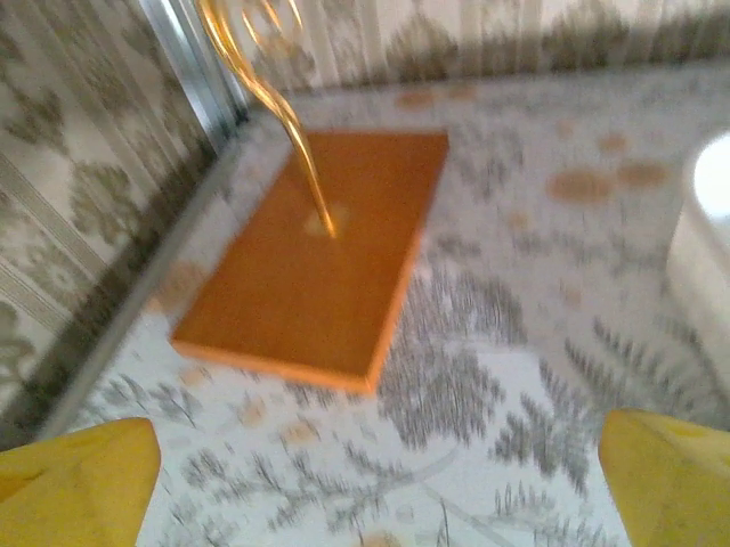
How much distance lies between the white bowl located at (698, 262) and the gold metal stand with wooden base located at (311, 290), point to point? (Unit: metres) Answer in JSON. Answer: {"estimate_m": 0.187}
